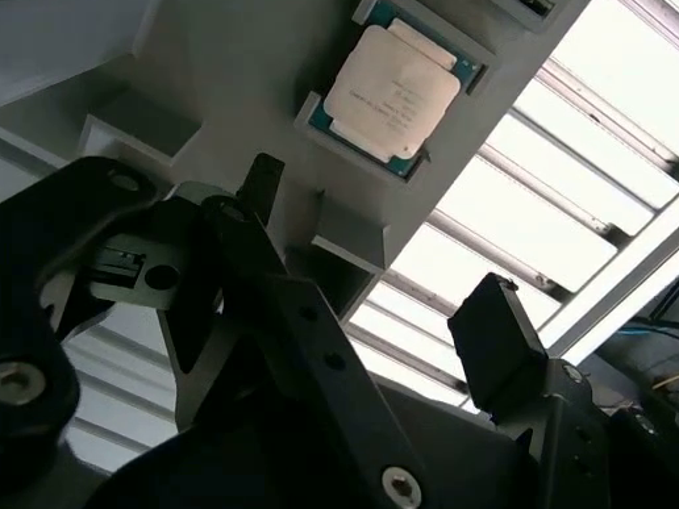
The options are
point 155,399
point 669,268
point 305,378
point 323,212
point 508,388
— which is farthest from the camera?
point 155,399

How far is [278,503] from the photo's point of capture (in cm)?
6.5

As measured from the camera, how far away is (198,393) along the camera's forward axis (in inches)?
3.88

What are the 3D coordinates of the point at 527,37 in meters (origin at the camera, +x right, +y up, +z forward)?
(0.073, 0.085, 0.202)

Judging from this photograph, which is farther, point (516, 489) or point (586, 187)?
point (586, 187)

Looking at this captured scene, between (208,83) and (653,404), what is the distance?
151.0cm

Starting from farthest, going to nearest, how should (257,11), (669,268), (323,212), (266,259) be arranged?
(669,268) > (323,212) > (257,11) > (266,259)

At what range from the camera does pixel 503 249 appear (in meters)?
0.257

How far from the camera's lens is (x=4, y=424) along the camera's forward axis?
53 mm

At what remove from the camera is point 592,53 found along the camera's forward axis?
21.1cm

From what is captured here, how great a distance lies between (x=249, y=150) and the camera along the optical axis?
23.1 centimetres

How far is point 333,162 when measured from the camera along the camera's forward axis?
23.2cm

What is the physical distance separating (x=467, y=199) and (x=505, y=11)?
0.088m

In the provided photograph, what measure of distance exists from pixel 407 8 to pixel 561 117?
86 mm

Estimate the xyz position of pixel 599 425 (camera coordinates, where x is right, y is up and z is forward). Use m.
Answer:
(0.049, -0.032, 0.095)

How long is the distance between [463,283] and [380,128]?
101 millimetres

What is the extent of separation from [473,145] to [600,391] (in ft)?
4.485

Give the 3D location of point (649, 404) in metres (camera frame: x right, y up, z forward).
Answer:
(0.823, -0.398, 1.352)

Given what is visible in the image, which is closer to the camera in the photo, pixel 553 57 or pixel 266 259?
pixel 266 259

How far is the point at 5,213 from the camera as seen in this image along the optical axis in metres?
0.080

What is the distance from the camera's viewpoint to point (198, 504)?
60mm

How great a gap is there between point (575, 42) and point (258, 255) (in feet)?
0.586

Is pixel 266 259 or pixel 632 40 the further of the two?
pixel 632 40
